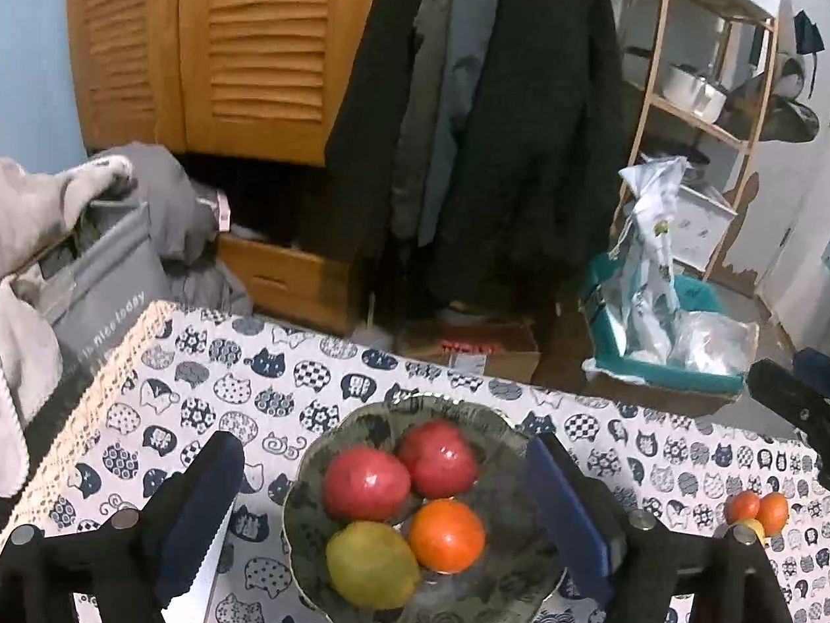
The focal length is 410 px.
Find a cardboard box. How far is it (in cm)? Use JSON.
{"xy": [510, 354], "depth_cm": 77.9}
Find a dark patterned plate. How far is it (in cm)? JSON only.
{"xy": [463, 613], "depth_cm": 28.1}
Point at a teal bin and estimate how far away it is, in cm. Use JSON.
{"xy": [697, 295], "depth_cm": 69.0}
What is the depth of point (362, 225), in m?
0.633
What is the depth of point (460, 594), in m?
0.294
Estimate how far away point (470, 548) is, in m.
0.281
